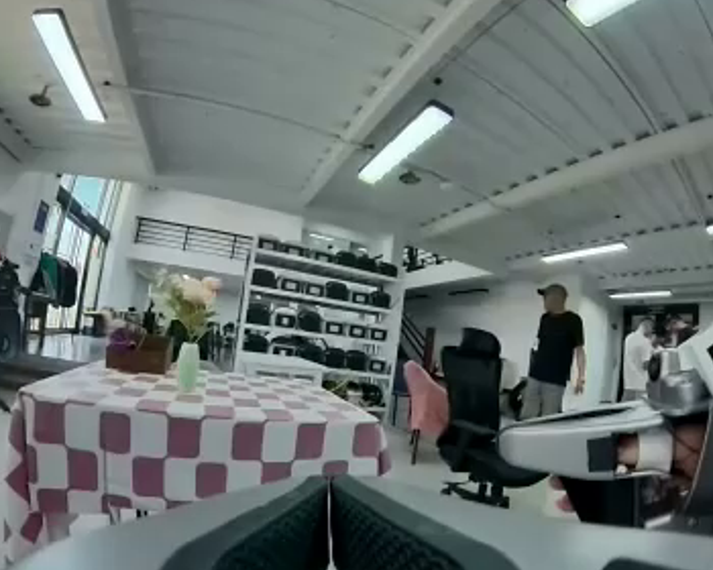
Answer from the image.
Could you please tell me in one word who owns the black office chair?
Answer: Unknown
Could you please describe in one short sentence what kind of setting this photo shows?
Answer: It shows a bright indoor workspace with a high ceiling.
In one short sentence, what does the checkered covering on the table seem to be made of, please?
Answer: It seems to be made of fabric.
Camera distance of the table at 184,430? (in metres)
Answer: 0.49 metres
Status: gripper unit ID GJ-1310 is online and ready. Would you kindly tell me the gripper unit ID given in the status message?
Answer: It is GJ-1310.
